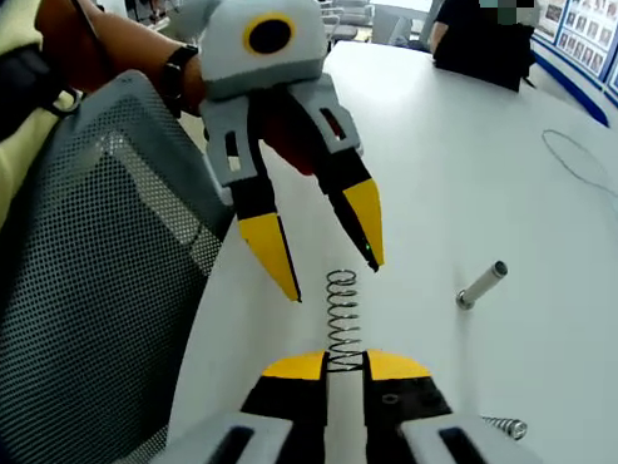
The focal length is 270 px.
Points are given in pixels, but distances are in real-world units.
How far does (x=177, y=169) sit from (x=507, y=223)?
0.320m

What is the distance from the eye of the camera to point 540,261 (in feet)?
0.619

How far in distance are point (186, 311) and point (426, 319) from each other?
20.8 centimetres

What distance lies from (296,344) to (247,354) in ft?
0.121

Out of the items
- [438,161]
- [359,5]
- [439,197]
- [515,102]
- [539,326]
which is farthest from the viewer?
[359,5]

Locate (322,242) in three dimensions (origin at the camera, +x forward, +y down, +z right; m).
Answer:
(0.221, 0.009, 0.011)

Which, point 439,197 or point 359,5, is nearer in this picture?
point 439,197

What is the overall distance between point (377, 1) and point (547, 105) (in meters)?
1.678

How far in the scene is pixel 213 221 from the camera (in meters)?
0.246

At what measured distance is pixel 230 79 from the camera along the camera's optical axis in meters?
0.128

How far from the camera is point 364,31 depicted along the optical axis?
8.219ft

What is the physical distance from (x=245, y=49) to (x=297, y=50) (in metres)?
0.030

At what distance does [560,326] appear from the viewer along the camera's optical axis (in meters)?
0.148

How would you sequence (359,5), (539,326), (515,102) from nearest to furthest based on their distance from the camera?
(539,326), (515,102), (359,5)

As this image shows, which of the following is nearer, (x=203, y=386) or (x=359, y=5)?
(x=203, y=386)

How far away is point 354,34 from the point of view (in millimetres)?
1760

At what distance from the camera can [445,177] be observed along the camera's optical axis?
0.846ft

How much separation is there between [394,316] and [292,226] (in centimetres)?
11.5

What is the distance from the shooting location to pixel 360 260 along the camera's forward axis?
21.0 centimetres

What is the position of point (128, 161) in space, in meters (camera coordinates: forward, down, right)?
(0.166, -0.053, -0.143)

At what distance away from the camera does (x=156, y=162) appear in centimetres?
18.6

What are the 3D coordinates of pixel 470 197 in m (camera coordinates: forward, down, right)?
(0.240, -0.037, 0.170)

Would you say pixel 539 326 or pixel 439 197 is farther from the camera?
pixel 439 197
